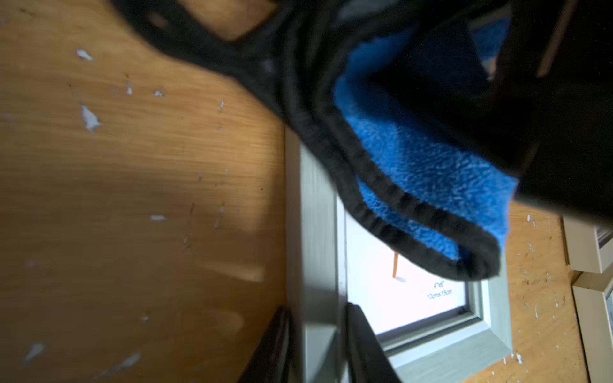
**Question for the scene: gripper goes 30 millimetres ahead in its facing direction — is the blue fluffy cloth at (437, 172) still beyond it?**
no

**Follow the gripper's pointing line: does it get within 30 millimetres of the blue fluffy cloth at (437, 172)?**
no

